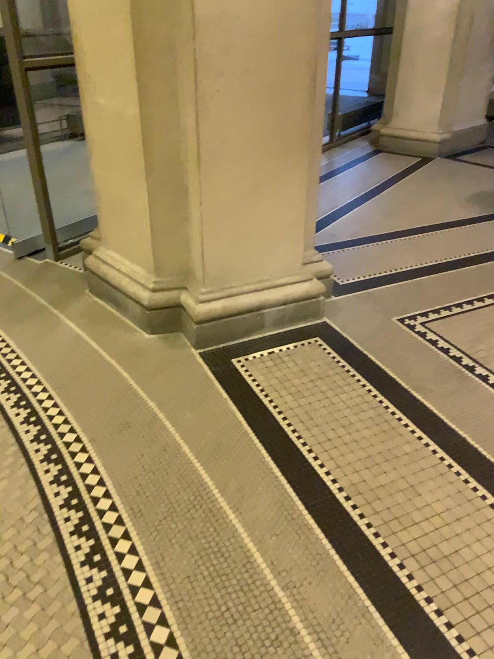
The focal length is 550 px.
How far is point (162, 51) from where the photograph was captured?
2.19m

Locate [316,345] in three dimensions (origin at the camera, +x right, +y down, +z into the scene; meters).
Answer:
(0.34, 0.11, 2.65)

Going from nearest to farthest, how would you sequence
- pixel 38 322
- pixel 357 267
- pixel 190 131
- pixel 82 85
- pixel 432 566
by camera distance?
pixel 432 566, pixel 190 131, pixel 82 85, pixel 38 322, pixel 357 267

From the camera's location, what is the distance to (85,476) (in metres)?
1.90

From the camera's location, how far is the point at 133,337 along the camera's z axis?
2.70 m

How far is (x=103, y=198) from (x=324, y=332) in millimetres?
1336

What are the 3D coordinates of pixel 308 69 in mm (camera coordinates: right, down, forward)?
(265, -1067, 2303)

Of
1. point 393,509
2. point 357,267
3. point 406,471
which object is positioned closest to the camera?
point 393,509

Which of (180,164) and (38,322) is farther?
(38,322)

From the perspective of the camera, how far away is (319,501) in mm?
1812

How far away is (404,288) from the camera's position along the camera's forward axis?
320cm

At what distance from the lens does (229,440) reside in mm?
2064

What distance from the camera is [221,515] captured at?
1.76m

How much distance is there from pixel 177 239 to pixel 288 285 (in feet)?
1.95

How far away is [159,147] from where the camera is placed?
2.38m

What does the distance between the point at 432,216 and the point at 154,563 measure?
3.55 metres

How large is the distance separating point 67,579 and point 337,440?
1038 millimetres

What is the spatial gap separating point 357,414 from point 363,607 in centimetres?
83

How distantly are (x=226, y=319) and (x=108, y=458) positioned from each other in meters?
0.93

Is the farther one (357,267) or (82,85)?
(357,267)

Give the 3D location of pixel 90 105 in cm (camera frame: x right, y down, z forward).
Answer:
(-75, -105, 264)

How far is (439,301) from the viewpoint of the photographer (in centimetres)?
306
